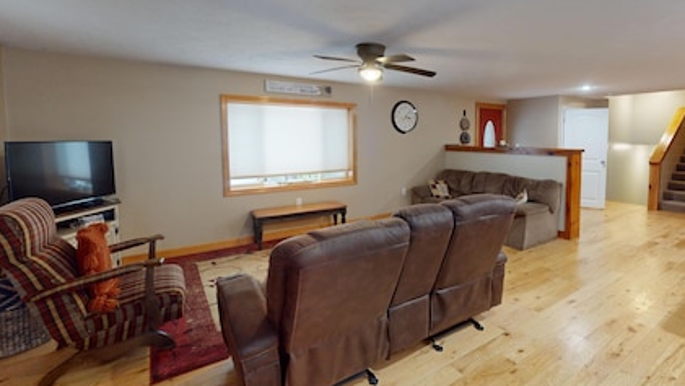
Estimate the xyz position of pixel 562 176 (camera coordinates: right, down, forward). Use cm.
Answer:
(304, -22, 448)

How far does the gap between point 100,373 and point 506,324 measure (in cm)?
267

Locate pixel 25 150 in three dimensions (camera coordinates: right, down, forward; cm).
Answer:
(-249, -38, 336)

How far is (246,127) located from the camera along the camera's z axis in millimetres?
4915

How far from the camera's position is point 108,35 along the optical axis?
312 cm

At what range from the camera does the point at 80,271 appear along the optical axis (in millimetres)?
2599

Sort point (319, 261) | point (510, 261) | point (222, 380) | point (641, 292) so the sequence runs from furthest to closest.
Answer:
point (510, 261)
point (641, 292)
point (222, 380)
point (319, 261)

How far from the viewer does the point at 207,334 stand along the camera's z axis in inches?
114

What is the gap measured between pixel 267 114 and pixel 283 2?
2.91 m

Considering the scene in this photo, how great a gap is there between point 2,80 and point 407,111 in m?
4.74

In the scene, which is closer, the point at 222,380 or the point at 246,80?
the point at 222,380

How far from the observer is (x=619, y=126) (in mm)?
6578

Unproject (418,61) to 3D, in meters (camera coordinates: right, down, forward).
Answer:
(0.86, -1.44, 3.67)

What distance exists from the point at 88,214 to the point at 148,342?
160 cm

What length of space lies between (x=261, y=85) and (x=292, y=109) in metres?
0.54

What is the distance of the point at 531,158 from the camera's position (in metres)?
4.88

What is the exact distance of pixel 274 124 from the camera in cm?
508

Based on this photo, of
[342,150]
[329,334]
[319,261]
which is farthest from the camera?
[342,150]

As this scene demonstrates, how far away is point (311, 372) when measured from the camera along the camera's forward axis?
6.50 ft

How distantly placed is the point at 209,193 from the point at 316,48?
94.5 inches

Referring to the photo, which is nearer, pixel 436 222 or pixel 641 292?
pixel 436 222

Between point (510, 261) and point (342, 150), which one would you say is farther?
point (342, 150)

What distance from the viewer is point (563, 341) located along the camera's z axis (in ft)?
7.72
